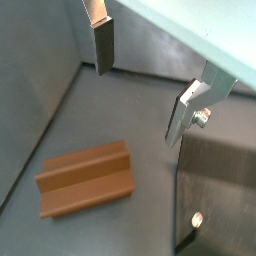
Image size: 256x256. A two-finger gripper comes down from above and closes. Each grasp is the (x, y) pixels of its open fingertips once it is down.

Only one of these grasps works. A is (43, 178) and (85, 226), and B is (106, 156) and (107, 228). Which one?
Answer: B

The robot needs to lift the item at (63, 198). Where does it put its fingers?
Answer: [[93, 153], [110, 235]]

